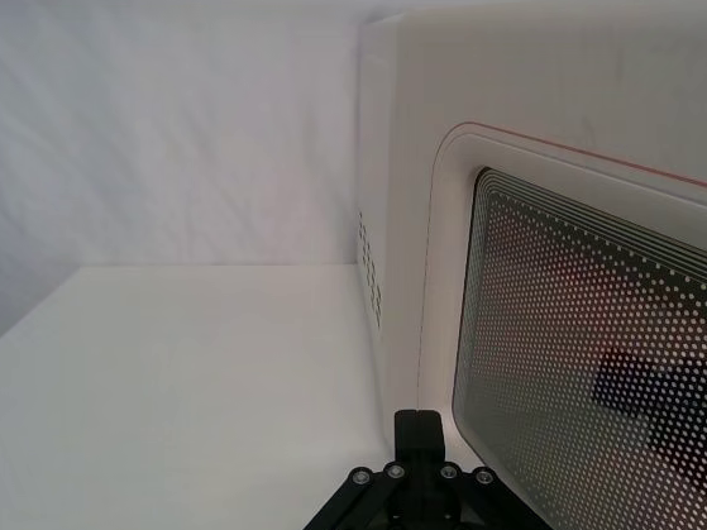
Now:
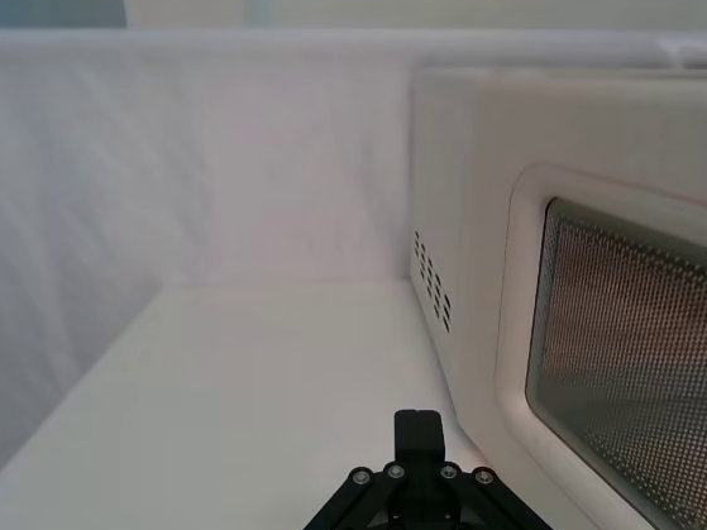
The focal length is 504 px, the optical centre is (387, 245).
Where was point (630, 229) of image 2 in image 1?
[565, 206]
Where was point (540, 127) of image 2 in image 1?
[465, 76]
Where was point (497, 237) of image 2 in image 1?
[421, 215]
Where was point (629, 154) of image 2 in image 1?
[563, 105]
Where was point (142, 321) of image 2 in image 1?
[50, 305]
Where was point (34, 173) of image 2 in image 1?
out of view
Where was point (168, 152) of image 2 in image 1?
[85, 116]
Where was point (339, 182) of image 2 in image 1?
[279, 156]
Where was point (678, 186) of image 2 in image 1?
[623, 145]
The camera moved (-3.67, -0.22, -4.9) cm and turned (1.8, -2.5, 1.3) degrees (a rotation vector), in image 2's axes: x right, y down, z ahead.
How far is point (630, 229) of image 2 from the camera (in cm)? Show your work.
In image 1: (565, 206)
Lens distortion: small
Without the rotation = (565, 206) rotated by (-1.8, 2.5, -1.3) degrees = (589, 217)
Disparity in x = 589 - 630 = -41 px
Pixels from centre = 589 - 387 = 202 px
Depth = (focal length * move right - pixels from centre * move ahead) / disparity = (504 * (-3.67) - 202 * (-4.9)) / (-41) = (-1849.68 - (-989.8)) / (-41) = -859.88 / (-41) = 21.0 cm
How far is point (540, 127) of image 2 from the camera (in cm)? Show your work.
In image 1: (465, 76)
Lens distortion: small
Without the rotation = (465, 76) rotated by (-1.8, 2.5, -1.3) degrees = (483, 90)
Disparity in x = 483 - 540 = -57 px
Pixels from centre = 483 - 387 = 96 px
Depth = (focal length * move right - pixels from centre * move ahead) / disparity = (504 * (-3.67) - 96 * (-4.9)) / (-57) = (-1849.68 - (-470.4)) / (-57) = -1379.28 / (-57) = 24.2 cm
